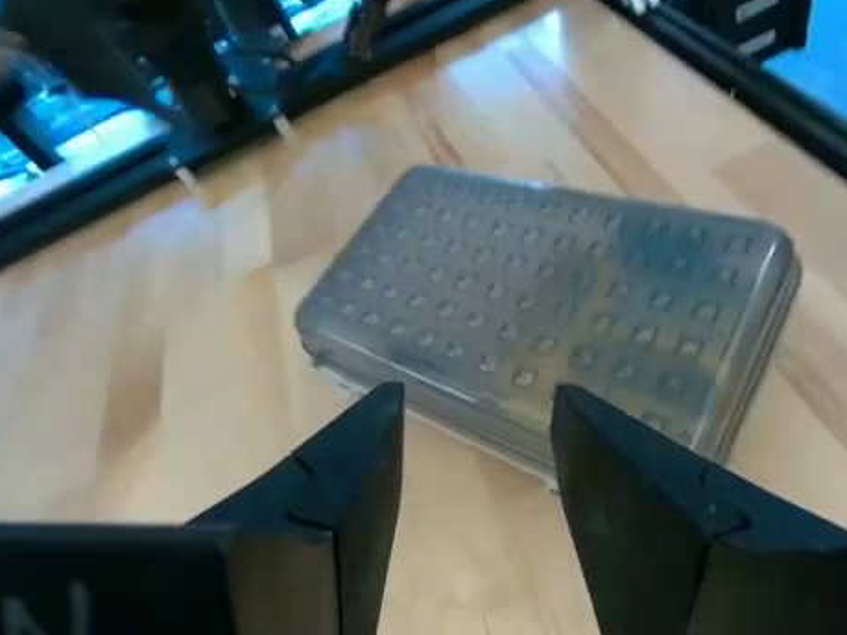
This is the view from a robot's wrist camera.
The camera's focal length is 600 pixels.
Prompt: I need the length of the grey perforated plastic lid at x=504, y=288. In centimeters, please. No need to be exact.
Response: 19

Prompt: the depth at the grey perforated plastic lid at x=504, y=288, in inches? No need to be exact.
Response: 10

